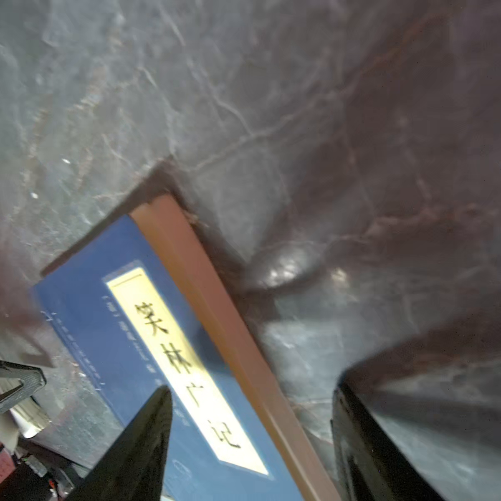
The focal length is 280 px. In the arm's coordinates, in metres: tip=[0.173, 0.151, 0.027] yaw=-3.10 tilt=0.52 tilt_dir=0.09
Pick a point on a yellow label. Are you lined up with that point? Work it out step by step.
Yellow label: at (142, 305)
Going straight down, the gripper lands at: (245, 403)
Error right in the image ≈ -0.042 m
Error up in the image ≈ 0.023 m
Image right, in the arm's axes = (cos(yaw), sin(yaw)) = (cos(-3.10), sin(-3.10)) = (-0.999, -0.042)
Image up, in the arm's axes = (-sin(yaw), cos(yaw)) = (0.042, -0.999)
Move = error right * image right + error up * image up = -0.042 * (-0.999, -0.042) + 0.023 * (0.042, -0.999) = (0.043, -0.021) m
New position = tip + move = (0.173, 0.151) + (0.043, -0.021) = (0.216, 0.130) m
Length of the move = sqrt(0.043^2 + (-0.021)^2) = 0.048 m
Lined up (within 0.02 m)? 0.048 >= 0.02, so no
